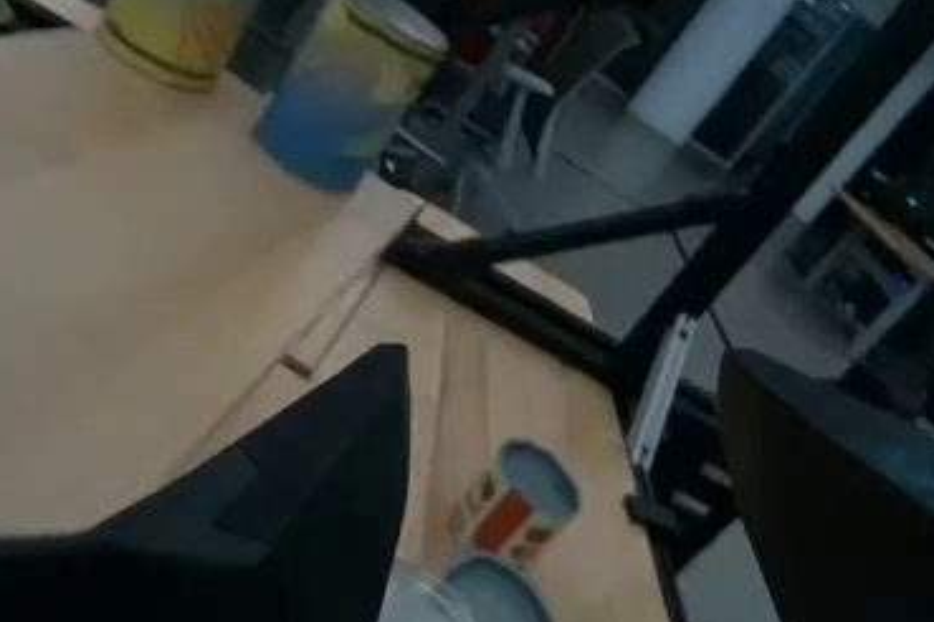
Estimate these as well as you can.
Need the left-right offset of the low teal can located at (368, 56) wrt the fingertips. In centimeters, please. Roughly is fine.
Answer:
left: 8
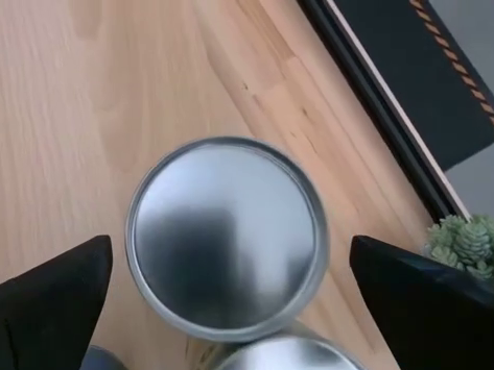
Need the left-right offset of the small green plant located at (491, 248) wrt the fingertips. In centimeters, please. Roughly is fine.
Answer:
right: 21
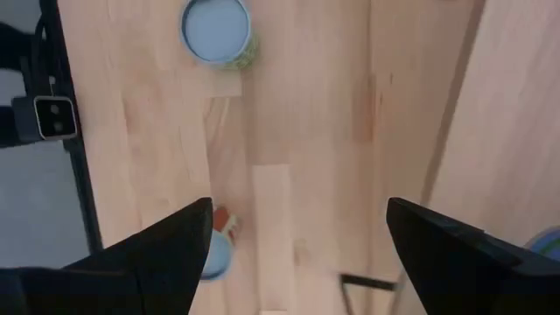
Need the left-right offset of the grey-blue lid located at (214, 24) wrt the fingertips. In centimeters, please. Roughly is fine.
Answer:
left: 7
